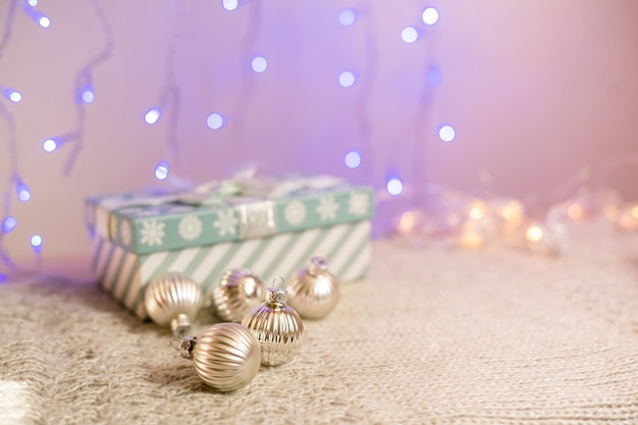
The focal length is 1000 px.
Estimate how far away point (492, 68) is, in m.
0.941
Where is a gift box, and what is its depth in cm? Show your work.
Location: (228, 232)
Opposite edges: (94, 245), (371, 216)
Span in pixels = sqrt((371 - 94)**2 + (245 - 216)**2) = 279 px
True span ~ 20.0 cm
Depth = focal length * true span / span in pixels = 1000 * 20.0 / 279 = 71.7 cm
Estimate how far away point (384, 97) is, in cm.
91.4
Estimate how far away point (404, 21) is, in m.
0.893
